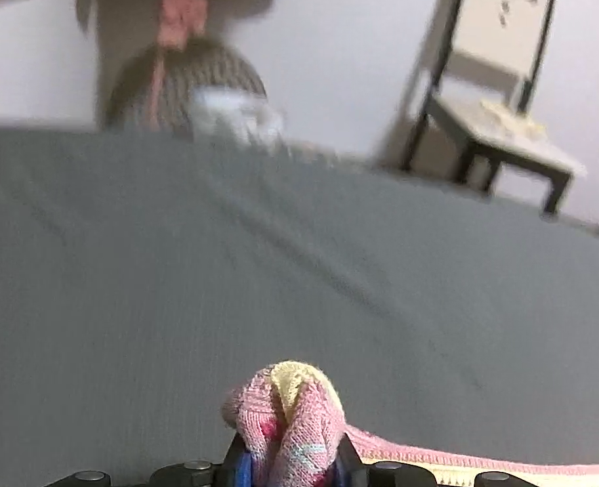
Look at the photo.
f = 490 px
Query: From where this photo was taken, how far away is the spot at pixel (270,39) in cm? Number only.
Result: 145.3
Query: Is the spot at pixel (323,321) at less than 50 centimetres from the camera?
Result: Yes.
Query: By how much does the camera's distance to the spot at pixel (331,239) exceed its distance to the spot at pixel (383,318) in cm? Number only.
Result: 6.8
